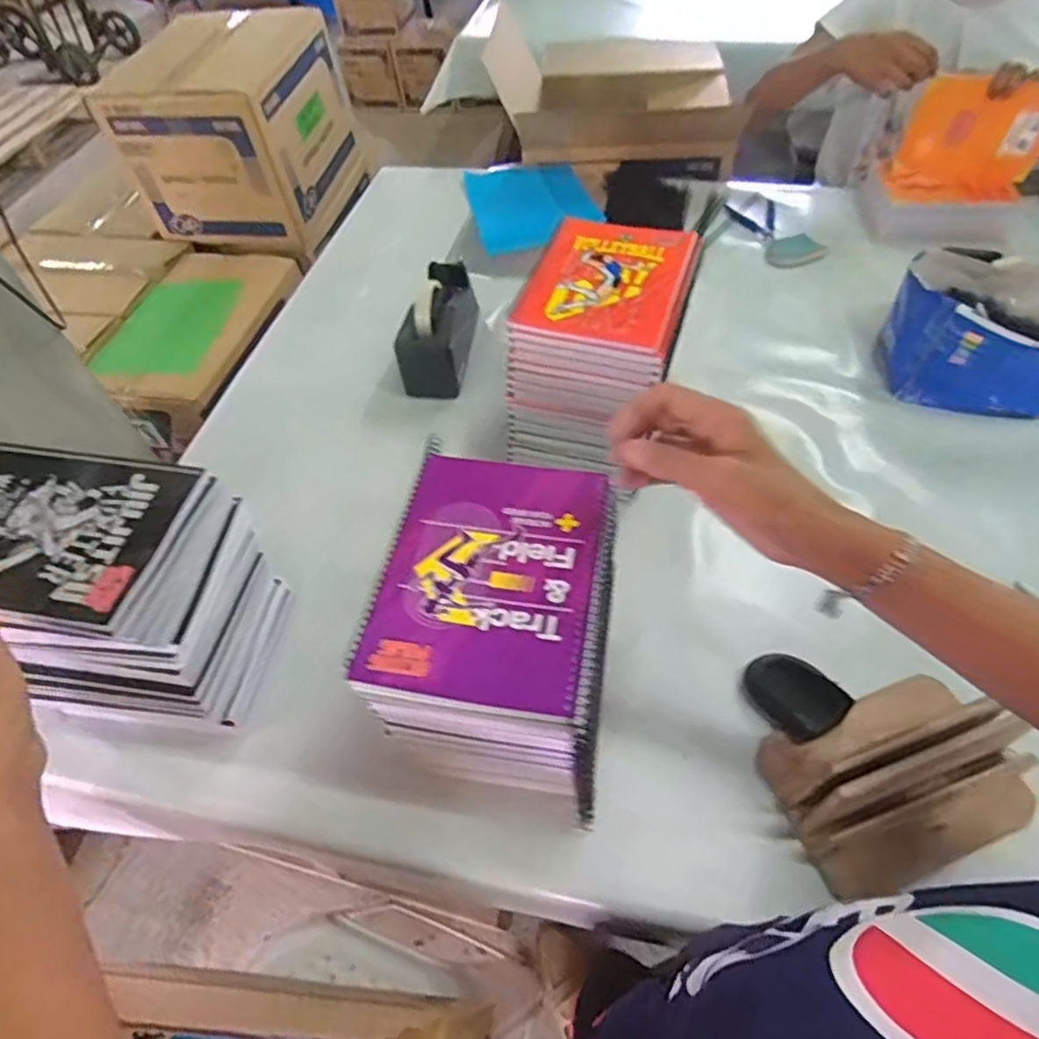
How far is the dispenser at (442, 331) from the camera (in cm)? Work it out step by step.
Edges: (454, 262), (420, 399)
Real size ≈ 19.9 cm
Size in the image = √((454 − 420)² + (399 − 262)²) = 141 px
Focal length ≈ 640 px
Distance = focal length × real size / size in the image = 640 × 19.9 / 141 = 90.3 cm
